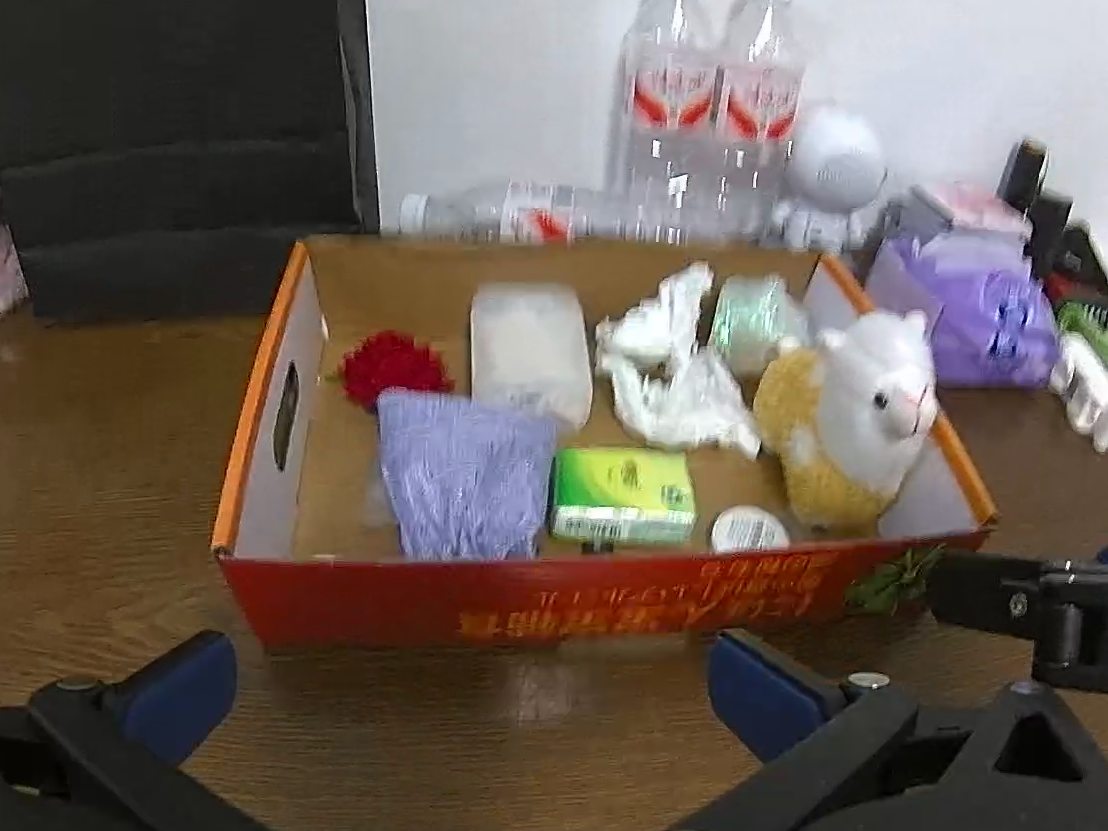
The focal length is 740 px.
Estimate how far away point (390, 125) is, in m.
0.514
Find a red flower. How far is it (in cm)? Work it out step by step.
Location: (391, 371)
Opposite edges: (341, 383), (439, 355)
Size in the image = √((439 - 341)² + (383 - 355)²) = 102 px
Real size ≈ 5.6 cm
Depth = focal length · real size / size in the image = 740 · 5.6 / 102 = 40.6 cm
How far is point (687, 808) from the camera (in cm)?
26.0
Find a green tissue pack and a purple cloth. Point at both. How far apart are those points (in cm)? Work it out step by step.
Green tissue pack: pixel (621, 494), depth ≈ 33.8 cm
Purple cloth: pixel (461, 474), depth ≈ 31.7 cm
Difference in the image plane ≈ 7.4 cm
Depth difference = 33.8 - 31.7 = 2.1 cm
Straight-line distance = √(difference in the image plane² + depth difference²) = √(7.4² + 2.1²) = 7.7 cm
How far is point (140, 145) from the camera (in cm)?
39.7
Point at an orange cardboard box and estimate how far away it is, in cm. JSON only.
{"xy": [576, 597], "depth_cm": 27.8}
